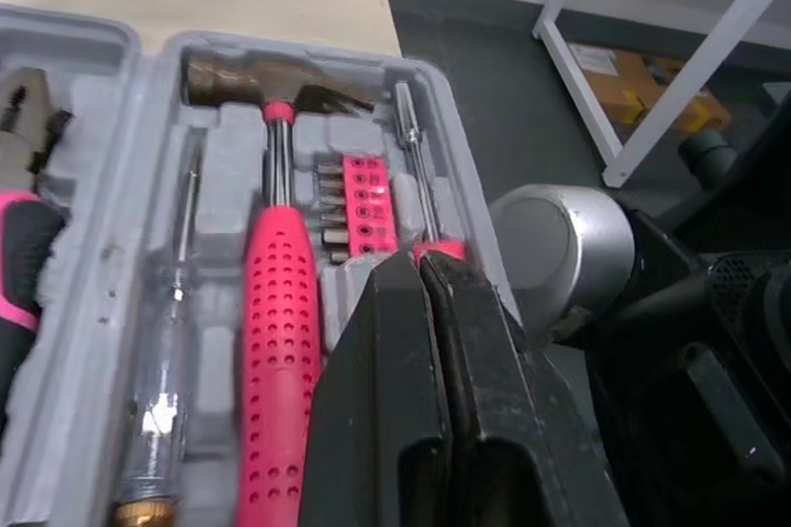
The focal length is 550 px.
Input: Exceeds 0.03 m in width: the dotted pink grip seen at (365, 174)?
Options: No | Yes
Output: No
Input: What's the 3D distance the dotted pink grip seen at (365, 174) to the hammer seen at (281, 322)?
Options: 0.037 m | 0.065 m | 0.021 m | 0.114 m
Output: 0.065 m
